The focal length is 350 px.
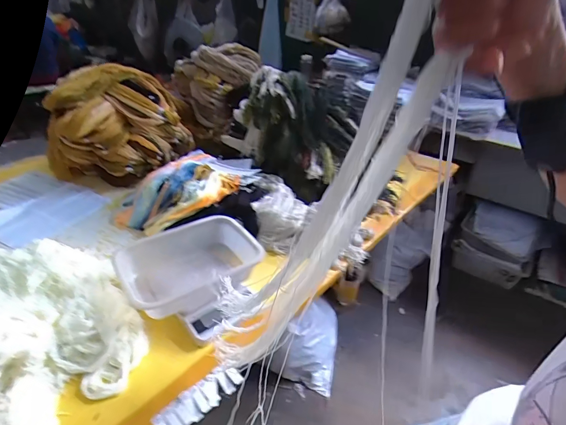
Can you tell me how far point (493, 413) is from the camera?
0.369 meters

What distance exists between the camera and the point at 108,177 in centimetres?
119.8

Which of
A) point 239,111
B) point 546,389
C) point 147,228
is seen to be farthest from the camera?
point 239,111

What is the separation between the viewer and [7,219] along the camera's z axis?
39.50 inches

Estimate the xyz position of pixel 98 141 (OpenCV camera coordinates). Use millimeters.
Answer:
(-590, -225, 1104)

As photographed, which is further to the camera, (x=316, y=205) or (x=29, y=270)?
(x=316, y=205)

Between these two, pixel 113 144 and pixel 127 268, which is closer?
pixel 127 268

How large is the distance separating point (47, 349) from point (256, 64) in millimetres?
1389

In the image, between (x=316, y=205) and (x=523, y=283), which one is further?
(x=523, y=283)

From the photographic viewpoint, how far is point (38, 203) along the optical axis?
110.0cm

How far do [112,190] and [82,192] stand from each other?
0.315ft

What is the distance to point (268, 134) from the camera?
1164 millimetres

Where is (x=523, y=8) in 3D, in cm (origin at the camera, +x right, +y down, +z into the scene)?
(16.8, -14.2, 24.1)

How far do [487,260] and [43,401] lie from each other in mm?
1967

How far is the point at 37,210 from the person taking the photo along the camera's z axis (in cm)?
107.8

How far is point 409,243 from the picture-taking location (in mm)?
1752

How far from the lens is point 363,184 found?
1.080ft

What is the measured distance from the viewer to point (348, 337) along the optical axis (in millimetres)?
1487

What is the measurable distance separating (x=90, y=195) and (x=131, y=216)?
0.850ft

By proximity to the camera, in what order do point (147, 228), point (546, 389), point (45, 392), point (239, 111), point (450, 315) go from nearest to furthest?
point (546, 389), point (45, 392), point (147, 228), point (239, 111), point (450, 315)

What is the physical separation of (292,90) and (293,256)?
0.978 m

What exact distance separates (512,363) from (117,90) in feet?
6.144

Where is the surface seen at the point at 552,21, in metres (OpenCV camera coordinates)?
(0.199, -0.141, 0.255)
